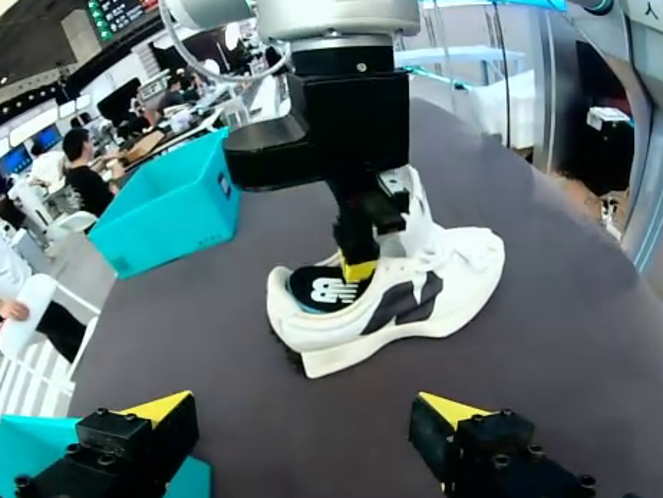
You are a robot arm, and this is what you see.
Straight-line distance, the surface at (373, 470) to the surface at (177, 194) in centimeters? 50
How far away from the viewer does the surface at (172, 320) sit in centimeters? 43
Tell me how far into the scene the surface at (180, 246) sits, measured from the camera. I need it in centimeters. 55
